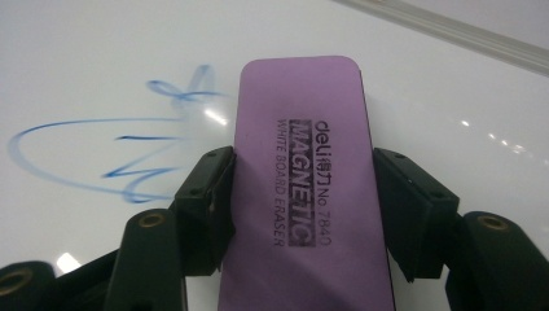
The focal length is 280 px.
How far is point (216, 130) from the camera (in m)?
0.140
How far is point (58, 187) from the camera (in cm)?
13.2
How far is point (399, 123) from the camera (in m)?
0.137
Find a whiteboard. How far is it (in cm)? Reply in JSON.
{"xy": [121, 69], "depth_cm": 16.2}
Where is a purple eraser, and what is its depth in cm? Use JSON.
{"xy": [306, 262], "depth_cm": 7.6}
